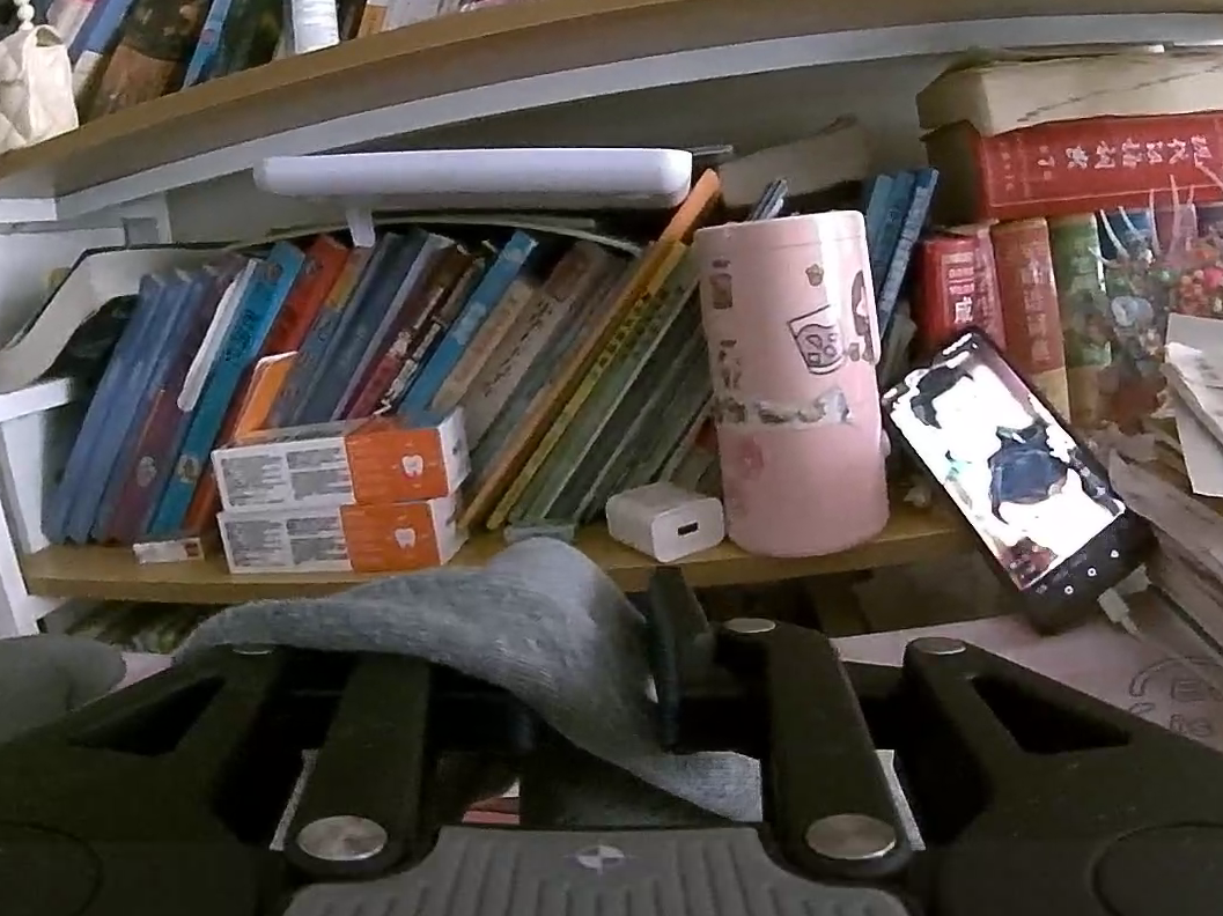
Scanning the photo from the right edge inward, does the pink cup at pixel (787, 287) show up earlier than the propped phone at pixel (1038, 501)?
No.

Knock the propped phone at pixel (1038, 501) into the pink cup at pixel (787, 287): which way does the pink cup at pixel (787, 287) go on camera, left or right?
Left.

